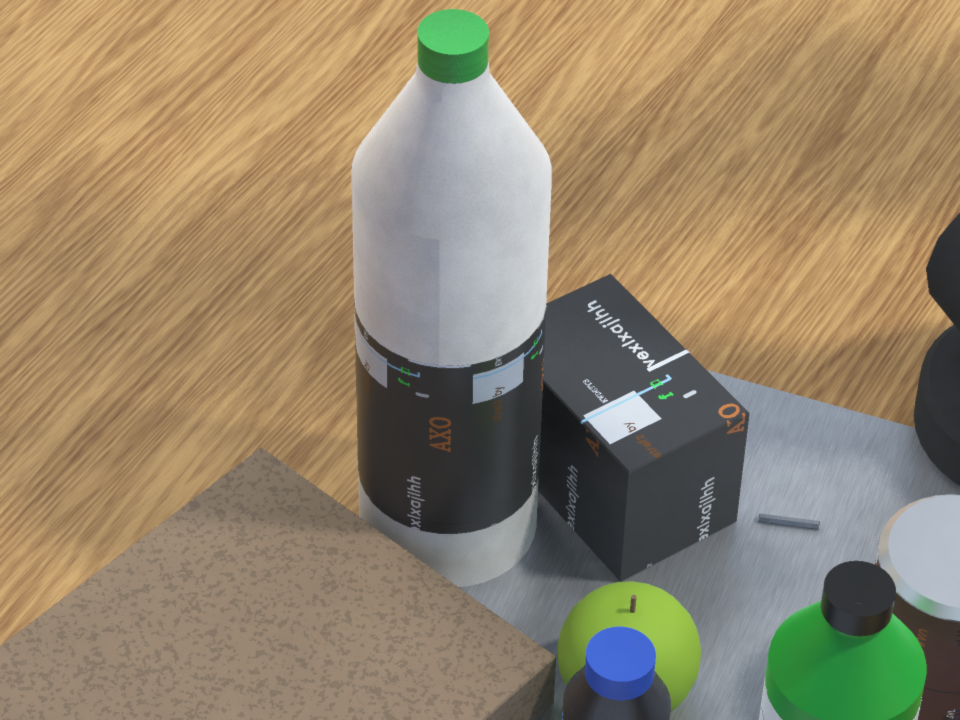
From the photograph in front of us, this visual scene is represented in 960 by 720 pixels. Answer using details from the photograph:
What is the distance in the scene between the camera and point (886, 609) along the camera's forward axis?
119.1 centimetres

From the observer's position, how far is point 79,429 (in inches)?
58.03

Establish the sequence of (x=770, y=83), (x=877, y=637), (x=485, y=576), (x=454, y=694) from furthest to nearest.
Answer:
(x=770, y=83)
(x=485, y=576)
(x=454, y=694)
(x=877, y=637)

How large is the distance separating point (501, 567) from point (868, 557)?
18.1cm

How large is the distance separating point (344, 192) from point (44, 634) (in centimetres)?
36.8

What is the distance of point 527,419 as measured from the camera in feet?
4.42

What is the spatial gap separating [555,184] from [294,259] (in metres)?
0.15

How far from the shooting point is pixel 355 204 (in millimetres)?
1265

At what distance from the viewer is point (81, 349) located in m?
1.51

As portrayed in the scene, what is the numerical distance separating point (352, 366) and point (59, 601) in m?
0.23

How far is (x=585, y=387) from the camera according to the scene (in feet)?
4.55

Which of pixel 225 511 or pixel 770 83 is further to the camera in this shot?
pixel 770 83

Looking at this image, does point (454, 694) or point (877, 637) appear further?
point (454, 694)

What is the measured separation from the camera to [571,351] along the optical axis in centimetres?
140.5

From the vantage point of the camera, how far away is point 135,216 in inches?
62.41

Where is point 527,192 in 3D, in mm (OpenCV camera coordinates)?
(20, -72, 1247)

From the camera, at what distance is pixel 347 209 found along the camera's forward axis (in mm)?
1592

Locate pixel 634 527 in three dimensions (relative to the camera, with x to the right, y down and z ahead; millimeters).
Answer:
(74, 80, 1384)

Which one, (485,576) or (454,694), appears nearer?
(454,694)

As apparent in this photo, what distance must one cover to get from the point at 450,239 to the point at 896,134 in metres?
0.48

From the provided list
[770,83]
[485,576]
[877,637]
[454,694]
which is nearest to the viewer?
[877,637]

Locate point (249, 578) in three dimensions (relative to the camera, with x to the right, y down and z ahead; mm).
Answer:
(-108, 103, 1359)
